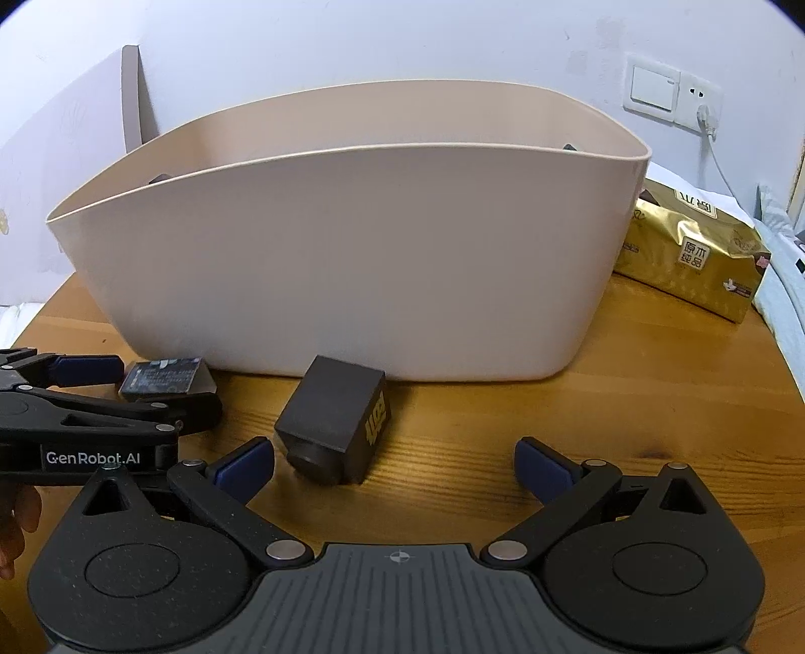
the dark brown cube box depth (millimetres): 139
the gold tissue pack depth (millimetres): 188
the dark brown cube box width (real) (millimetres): 42
